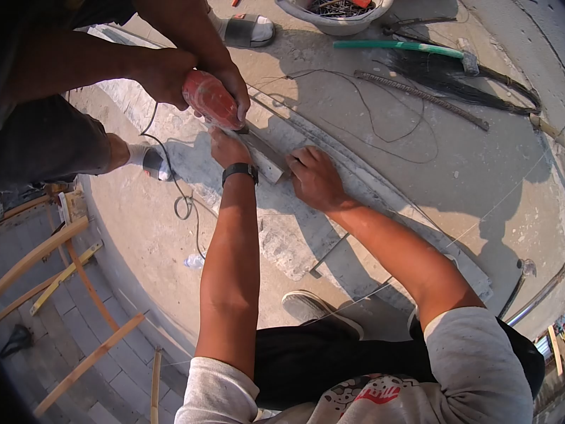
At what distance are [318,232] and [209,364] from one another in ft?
1.188

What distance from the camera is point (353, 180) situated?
44.7 cm

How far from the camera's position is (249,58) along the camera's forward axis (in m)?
0.485

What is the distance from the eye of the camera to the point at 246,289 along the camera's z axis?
0.301 meters

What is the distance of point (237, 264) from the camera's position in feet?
1.017

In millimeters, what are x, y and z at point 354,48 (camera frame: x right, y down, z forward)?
(164, -395, 392)

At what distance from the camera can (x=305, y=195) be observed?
0.422m

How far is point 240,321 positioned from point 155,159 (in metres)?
0.602

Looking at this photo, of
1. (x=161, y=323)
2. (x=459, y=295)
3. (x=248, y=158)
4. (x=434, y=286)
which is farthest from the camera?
(x=161, y=323)

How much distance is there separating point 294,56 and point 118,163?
54.4 centimetres

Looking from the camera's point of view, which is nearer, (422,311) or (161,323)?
(422,311)

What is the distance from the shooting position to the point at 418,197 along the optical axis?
44.6cm

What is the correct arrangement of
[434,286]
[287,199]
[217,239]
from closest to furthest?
[434,286] → [217,239] → [287,199]

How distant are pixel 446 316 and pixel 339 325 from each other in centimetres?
40.1

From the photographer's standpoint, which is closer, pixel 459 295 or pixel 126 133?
pixel 459 295

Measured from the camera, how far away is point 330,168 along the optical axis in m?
0.419

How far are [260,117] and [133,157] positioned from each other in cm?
43.8

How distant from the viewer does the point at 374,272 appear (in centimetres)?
48.0

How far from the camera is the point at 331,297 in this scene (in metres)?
0.595

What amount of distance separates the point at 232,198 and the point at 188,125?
0.339m

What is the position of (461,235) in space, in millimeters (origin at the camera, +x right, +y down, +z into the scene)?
(451, 57, 411)

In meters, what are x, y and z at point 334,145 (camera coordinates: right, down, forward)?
(0.117, -0.152, 0.468)
